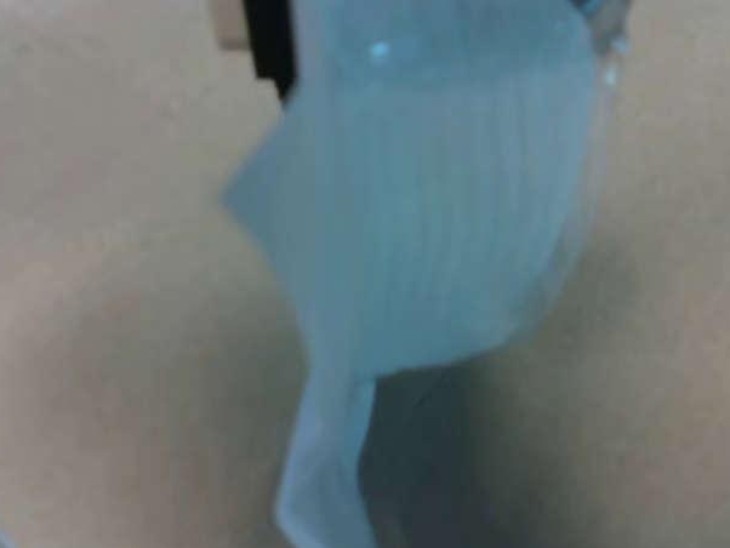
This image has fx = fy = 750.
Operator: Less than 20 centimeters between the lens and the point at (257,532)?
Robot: Yes.
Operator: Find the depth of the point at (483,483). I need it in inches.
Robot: 4 inches.
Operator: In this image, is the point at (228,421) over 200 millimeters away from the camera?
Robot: No.
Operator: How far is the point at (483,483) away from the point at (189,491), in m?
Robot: 0.04 meters.
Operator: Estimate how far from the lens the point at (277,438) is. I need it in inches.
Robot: 5 inches.
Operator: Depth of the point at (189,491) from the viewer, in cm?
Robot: 11 centimeters.
